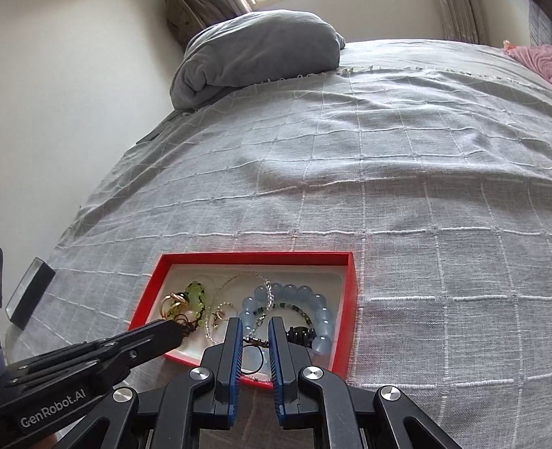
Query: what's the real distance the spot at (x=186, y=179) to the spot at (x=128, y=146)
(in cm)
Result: ~132.3 centimetres.
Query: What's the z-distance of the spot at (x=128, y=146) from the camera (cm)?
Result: ~140.9 centimetres.
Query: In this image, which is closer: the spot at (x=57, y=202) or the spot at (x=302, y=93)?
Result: The spot at (x=302, y=93).
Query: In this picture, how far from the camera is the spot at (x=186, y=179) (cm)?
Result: ~44.8 centimetres.
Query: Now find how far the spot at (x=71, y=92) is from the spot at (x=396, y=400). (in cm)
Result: ~176.7 centimetres.
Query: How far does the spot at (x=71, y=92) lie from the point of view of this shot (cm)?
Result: ~98.0 centimetres.
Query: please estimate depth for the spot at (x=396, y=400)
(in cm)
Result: ~5.7 centimetres.
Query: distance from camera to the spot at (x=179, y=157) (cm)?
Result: ~53.5 centimetres.
